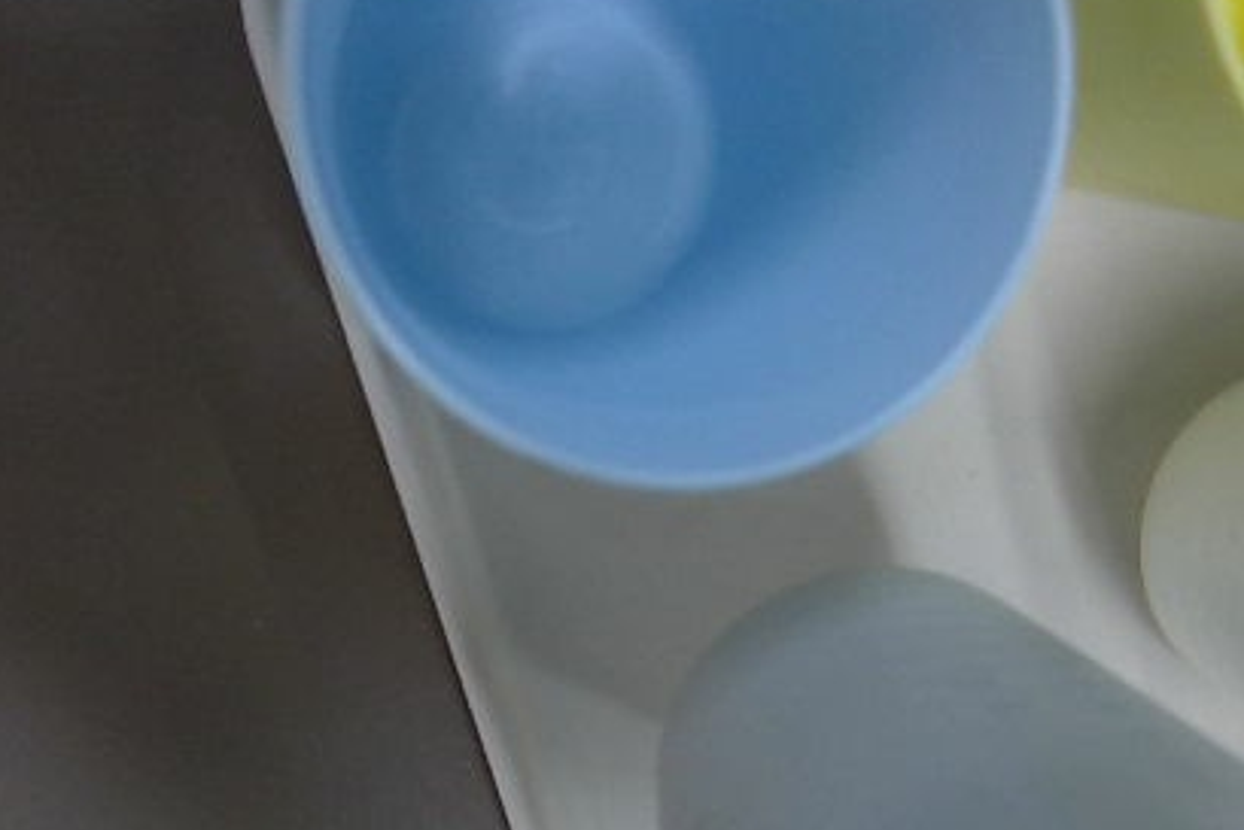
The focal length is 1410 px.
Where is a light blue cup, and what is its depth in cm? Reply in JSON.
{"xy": [676, 65], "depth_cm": 20.6}
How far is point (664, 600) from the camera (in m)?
0.23
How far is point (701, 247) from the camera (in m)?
0.20
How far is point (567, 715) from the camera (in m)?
0.23
